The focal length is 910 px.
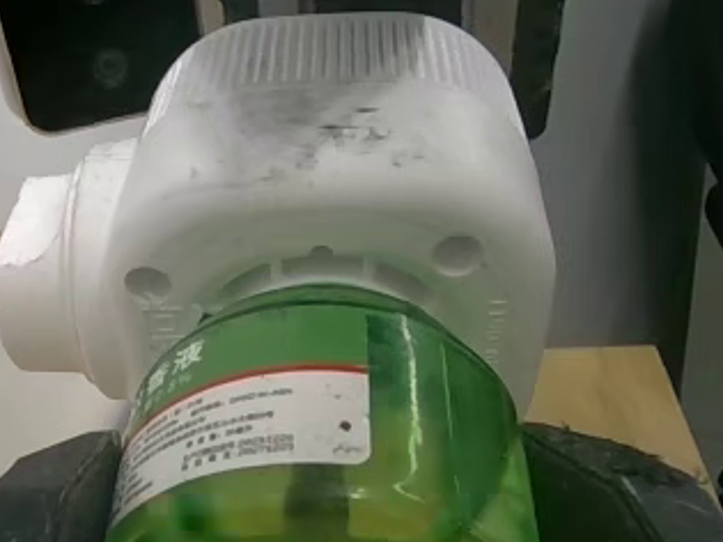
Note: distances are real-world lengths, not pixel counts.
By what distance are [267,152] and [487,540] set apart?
47 mm

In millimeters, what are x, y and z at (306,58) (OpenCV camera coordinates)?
(-7, -25, 111)

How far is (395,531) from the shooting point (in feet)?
0.23

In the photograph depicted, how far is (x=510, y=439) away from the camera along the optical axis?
0.278 ft

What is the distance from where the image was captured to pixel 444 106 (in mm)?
106

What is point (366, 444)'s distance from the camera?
73 millimetres

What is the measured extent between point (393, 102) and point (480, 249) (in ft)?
0.06

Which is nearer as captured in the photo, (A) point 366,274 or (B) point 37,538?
(B) point 37,538

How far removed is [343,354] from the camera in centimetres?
8.0

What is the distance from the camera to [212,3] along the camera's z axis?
188 millimetres

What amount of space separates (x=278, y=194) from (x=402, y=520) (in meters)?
0.04

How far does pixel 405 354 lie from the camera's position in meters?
0.08

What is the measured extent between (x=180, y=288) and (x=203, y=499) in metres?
0.03

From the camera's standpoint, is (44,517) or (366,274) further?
(366,274)

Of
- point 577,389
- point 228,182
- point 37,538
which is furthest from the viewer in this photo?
point 577,389

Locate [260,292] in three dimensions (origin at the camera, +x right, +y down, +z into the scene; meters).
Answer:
(-0.011, 0.002, 0.098)

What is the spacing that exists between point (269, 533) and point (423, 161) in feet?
0.14

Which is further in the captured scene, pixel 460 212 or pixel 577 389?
pixel 577 389

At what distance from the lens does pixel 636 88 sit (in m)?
0.94

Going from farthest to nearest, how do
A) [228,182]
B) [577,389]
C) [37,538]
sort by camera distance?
1. [577,389]
2. [228,182]
3. [37,538]

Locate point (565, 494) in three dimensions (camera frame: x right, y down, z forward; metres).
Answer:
(0.018, 0.020, 0.083)

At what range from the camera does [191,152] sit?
0.10 meters

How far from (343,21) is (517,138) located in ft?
0.09
